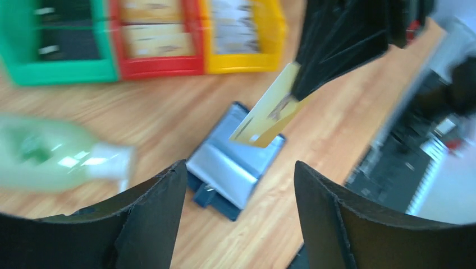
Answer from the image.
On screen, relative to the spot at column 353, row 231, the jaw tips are higher.
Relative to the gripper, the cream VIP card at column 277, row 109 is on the right.
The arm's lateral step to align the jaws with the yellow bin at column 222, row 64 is 29 mm to the left.
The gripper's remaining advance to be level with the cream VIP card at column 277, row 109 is 70 mm.
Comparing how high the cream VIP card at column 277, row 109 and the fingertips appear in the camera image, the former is higher.
